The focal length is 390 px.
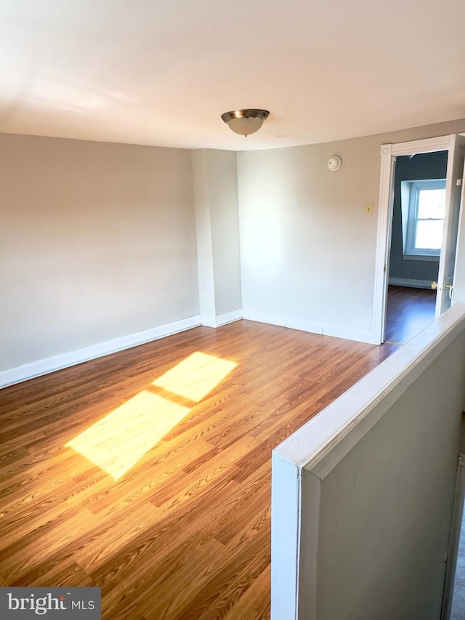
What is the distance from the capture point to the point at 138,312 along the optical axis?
445cm

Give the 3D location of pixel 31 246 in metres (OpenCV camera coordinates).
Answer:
(-1.80, -0.57, 3.47)

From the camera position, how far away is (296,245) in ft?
15.3

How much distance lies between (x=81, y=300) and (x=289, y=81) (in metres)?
2.81

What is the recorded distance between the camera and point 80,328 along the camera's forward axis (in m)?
3.93

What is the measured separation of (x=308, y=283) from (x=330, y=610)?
3.87 meters

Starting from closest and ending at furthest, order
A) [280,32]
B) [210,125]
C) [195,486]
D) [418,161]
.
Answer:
[280,32] → [195,486] → [210,125] → [418,161]

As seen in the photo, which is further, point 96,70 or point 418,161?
point 418,161

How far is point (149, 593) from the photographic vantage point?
1.60 meters

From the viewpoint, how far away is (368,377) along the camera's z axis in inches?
45.8

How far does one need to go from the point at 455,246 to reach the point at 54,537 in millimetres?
3259

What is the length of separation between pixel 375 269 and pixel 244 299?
74.3 inches

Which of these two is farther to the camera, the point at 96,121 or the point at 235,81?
the point at 96,121

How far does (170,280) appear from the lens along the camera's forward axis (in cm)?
474

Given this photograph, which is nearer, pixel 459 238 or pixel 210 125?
pixel 459 238

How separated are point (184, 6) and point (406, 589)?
245cm

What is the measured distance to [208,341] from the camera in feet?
14.9

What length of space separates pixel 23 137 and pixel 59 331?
5.72 ft

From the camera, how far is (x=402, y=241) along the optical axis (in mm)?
7453

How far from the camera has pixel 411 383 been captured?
1312 millimetres

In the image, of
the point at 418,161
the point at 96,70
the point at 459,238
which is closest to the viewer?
the point at 96,70

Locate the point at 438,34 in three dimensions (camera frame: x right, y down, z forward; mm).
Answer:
(833, -1113, 1567)

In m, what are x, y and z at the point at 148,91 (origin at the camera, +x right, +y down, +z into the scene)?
(-0.47, -1.22, 2.17)
